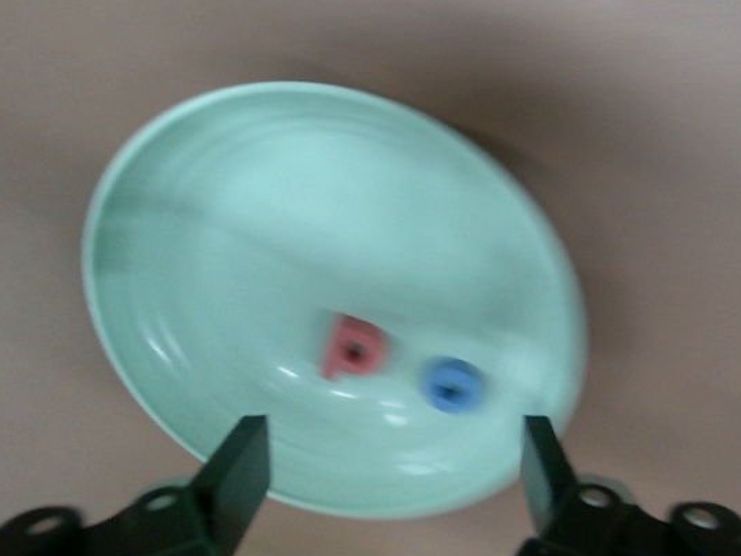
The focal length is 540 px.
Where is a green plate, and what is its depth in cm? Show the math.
Position in the image: (274, 209)
Edge pixels: (103, 174), (564, 421)
Size in the image = √((564 - 103)² + (421 - 174)²) = 523 px
Physical size ≈ 19.8 cm
Distance from the camera = focal length × physical size / size in the image = 540 × 19.8 / 523 = 20.4 cm
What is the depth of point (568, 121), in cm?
18.8
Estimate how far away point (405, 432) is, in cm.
24.6
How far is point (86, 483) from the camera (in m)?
0.312
